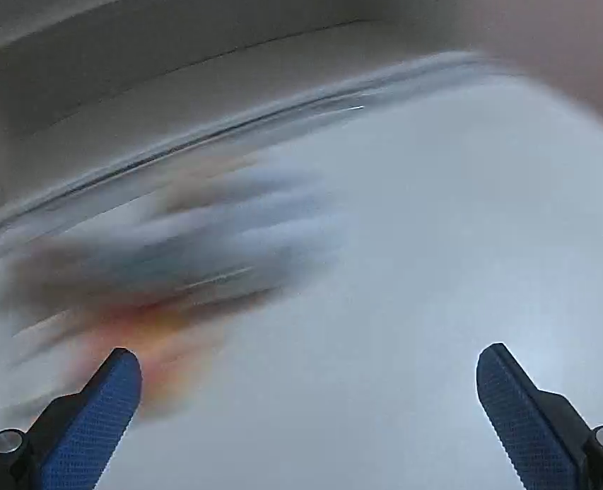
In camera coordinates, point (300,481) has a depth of 6 inches.
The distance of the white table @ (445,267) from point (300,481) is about 5 inches.
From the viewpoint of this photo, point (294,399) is 7 inches away.
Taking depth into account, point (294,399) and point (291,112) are 10 inches apart.
